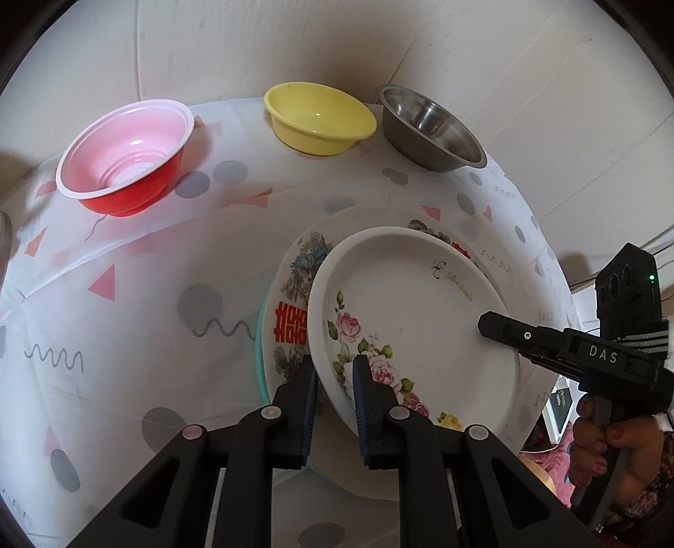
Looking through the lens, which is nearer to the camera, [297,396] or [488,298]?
[297,396]

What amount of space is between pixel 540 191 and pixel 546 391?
83.0 cm

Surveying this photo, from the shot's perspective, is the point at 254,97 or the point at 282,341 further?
the point at 254,97

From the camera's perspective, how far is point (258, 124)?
0.242 m

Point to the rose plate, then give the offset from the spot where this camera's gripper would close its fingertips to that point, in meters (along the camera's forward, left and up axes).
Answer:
(412,312), offset (0.053, -0.058, 0.021)

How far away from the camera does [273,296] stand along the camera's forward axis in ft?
0.463

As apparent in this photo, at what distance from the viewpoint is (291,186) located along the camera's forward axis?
0.223m

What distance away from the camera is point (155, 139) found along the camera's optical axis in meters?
0.161

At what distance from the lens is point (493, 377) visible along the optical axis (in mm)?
159

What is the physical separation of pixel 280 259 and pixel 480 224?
31.2 centimetres

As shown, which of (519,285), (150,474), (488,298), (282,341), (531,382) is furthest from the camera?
(519,285)

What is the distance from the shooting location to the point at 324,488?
0.141 metres

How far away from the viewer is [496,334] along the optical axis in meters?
0.163

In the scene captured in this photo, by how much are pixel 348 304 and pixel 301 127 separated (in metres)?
0.167

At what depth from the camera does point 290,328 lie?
5.49 inches

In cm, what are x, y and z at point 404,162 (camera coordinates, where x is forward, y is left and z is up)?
(31.8, -9.8, 18.2)

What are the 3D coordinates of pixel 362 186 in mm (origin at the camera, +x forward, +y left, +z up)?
(260, -31, 115)

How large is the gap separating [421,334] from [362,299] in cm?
5.2
